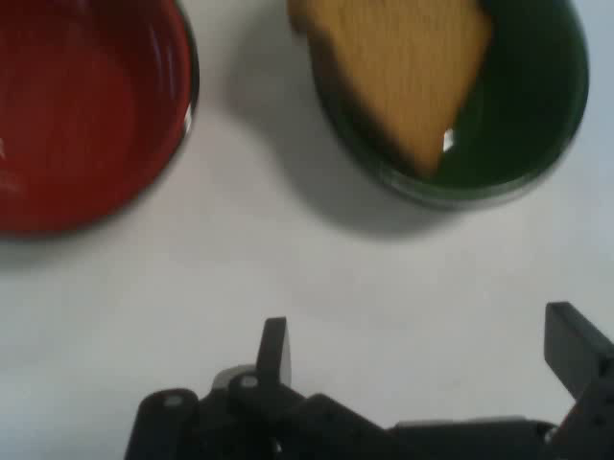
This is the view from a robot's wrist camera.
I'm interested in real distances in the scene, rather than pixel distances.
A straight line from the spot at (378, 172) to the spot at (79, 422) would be 21.0cm long.
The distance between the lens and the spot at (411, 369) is 35.2cm.
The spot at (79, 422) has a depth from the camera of 31.7cm.
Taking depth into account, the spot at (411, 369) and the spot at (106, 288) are 18.4cm apart.
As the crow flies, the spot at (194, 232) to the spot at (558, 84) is 22.2cm.
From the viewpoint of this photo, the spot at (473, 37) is 33.8cm away.
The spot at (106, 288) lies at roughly 32.6cm from the camera.
